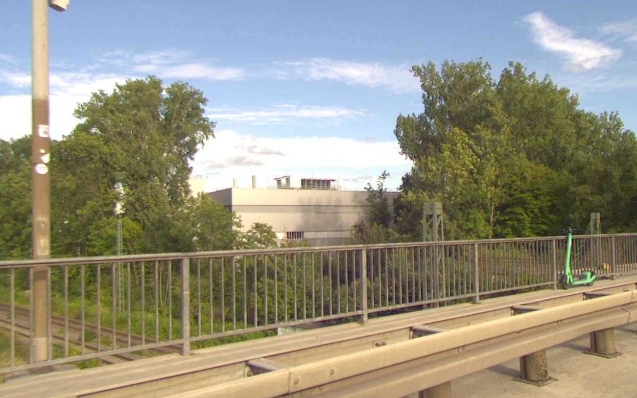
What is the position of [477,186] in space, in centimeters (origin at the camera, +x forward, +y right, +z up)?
(4925, 1562, 113)

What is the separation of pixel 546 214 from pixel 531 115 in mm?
24792

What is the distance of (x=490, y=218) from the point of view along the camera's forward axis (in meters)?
54.1

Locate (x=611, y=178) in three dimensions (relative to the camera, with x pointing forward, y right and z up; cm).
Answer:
(4877, 2850, 187)

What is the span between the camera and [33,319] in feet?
195

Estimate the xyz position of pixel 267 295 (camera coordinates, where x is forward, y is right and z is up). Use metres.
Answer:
(47.85, -4.75, -8.81)

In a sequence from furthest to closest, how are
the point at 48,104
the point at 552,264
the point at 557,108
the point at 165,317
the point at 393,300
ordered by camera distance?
the point at 557,108
the point at 165,317
the point at 393,300
the point at 552,264
the point at 48,104

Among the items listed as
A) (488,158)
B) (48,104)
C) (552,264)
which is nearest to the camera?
(48,104)

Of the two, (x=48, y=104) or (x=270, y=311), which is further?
(x=270, y=311)

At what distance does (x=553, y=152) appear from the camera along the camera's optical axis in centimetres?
6258

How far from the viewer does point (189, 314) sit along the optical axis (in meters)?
54.4

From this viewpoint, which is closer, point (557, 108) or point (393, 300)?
point (393, 300)

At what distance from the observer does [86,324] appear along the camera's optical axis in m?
55.9

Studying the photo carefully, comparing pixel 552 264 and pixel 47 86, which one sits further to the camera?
pixel 552 264

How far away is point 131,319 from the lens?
5454cm

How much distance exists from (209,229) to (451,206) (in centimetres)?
2544

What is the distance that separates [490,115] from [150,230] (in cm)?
4870

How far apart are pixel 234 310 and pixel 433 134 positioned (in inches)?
1556

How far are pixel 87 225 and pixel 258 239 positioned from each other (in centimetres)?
4257

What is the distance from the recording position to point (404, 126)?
253ft

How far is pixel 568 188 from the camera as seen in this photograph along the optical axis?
52.8m

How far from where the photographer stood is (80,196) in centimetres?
8014

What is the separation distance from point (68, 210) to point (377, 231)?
47.3 m
